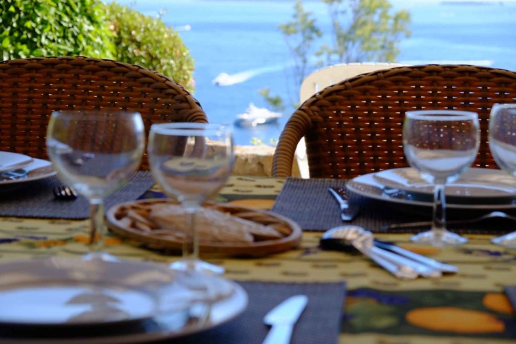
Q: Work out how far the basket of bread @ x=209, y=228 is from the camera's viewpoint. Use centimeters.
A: 158.1 centimeters.
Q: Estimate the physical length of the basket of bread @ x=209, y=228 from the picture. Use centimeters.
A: I'd say 26.4 centimeters.
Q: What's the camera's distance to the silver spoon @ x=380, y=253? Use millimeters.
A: Close to 1533 millimeters.
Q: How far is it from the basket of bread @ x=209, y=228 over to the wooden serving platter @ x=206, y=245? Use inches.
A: Looks like 1.8 inches.
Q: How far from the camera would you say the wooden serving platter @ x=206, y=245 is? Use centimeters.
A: 154.0 centimeters.
